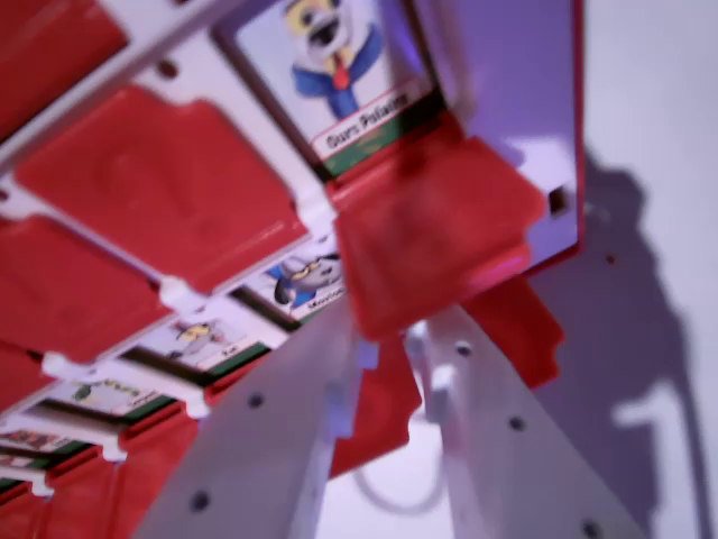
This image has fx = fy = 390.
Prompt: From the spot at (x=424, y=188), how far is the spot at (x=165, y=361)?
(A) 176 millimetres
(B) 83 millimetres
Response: (B)

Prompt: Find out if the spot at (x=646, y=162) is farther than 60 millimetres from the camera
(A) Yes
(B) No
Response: (A)

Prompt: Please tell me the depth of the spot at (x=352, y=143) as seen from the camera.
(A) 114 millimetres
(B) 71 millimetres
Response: (B)

